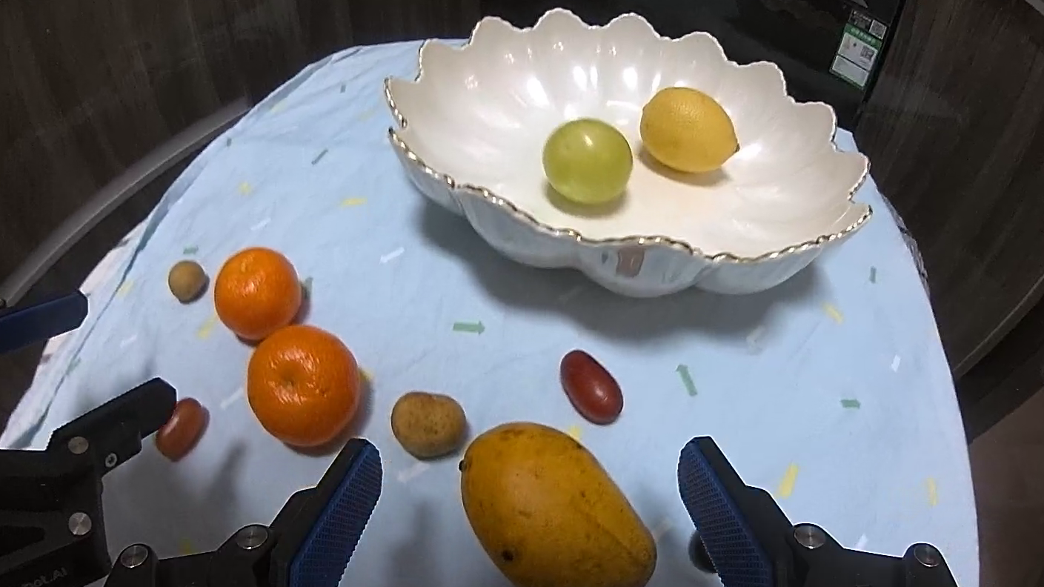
Advising a photographer using on-camera flash on two matching objects: which risks being overexposed, the lemon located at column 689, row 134 or the mango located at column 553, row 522? Answer: the mango
With the gripper at the image centre, which of its sides is more likely to bump the lemon, left or right? Answer: right
Measuring sideways from the lemon, which edge of the frame, right or left, could a ruler reach only in the longest distance? Answer: left
If the mango and the green fruit located at column 586, row 154 swapped places, would the mango end up farther from the camera than it is now? Answer: yes
